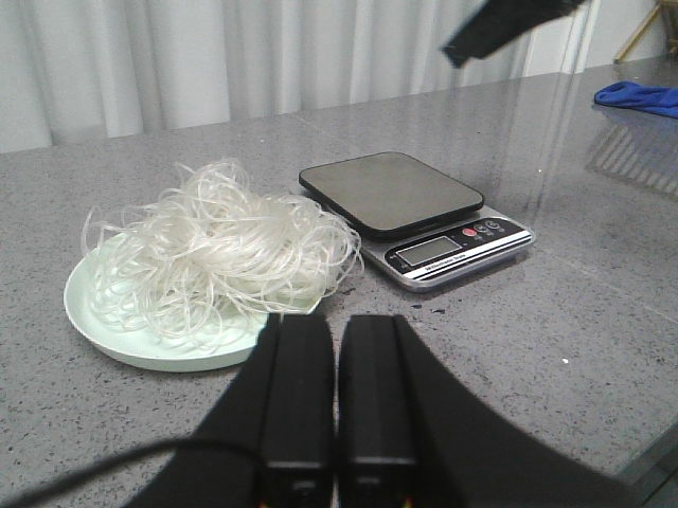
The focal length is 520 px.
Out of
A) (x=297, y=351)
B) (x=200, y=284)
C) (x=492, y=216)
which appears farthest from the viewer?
(x=492, y=216)

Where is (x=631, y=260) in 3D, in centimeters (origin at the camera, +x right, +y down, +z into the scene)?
(25.8, 2.7, 46.2)

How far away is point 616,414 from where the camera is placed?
1.007ft

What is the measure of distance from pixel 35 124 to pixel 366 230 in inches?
17.94

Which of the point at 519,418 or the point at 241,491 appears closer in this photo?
the point at 241,491

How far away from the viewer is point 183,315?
1.119 feet

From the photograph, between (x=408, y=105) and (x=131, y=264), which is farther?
(x=408, y=105)

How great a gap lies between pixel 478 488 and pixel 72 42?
27.80 inches

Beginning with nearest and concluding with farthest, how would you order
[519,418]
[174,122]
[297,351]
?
[297,351] < [519,418] < [174,122]

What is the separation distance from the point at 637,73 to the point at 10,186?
1.22m

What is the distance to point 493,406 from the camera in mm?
308

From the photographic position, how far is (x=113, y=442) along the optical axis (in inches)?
10.87

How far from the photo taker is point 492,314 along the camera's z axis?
1.262 feet

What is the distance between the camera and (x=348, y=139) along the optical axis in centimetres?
71.9

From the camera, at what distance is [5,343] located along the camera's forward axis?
33.8 centimetres

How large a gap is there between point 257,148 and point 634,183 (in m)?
0.46

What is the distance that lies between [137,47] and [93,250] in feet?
1.25

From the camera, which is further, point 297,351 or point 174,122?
point 174,122

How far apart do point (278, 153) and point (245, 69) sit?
196 mm

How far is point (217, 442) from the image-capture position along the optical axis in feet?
0.23

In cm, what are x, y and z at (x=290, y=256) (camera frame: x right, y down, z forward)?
(-3.3, 1.8, 35.2)

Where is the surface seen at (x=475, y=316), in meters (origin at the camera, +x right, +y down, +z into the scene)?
(0.099, 0.063, 0.381)

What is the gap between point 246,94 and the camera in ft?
2.59
